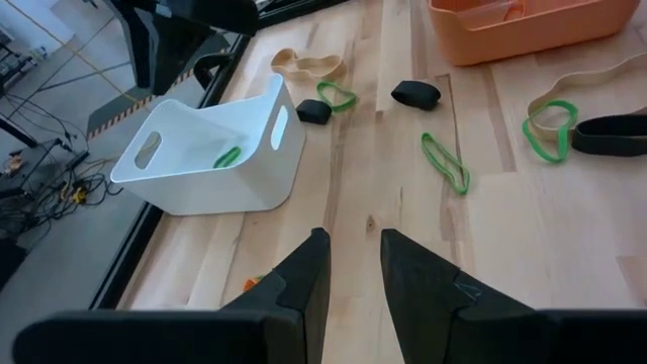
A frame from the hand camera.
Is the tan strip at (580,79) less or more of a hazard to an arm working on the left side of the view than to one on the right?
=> less
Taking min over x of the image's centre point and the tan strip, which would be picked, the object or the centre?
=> the centre
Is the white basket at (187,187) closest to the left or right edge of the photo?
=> left
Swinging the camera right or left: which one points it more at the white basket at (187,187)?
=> left
